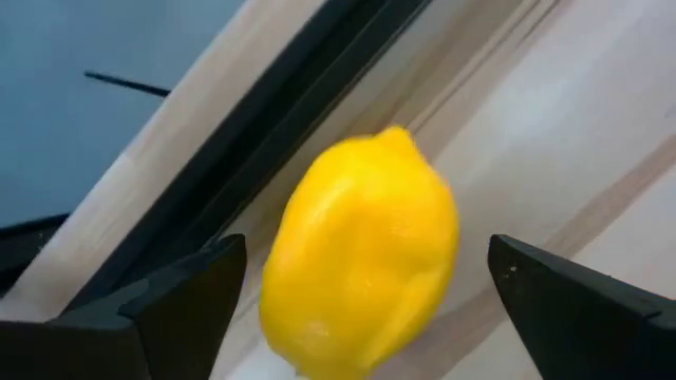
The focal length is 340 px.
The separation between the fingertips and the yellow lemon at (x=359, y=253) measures 1.3 inches.
